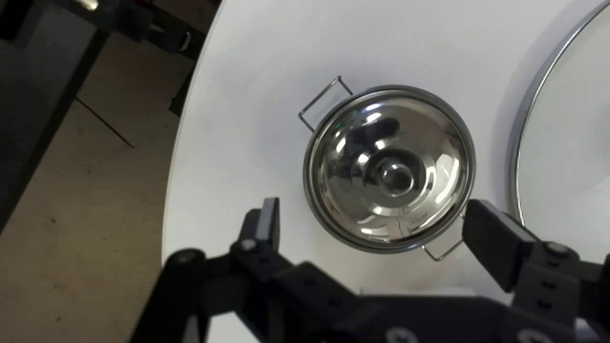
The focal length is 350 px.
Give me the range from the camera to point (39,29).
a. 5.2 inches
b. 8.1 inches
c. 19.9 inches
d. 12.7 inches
b.

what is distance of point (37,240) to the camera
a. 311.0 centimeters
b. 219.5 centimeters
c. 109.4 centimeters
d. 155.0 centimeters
c.

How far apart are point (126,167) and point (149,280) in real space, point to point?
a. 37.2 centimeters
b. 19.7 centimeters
a.

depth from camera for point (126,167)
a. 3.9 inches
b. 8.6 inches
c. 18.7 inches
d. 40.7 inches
d.

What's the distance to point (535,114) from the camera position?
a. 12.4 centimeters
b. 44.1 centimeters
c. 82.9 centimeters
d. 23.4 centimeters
d.

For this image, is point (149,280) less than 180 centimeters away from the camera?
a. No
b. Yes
b.

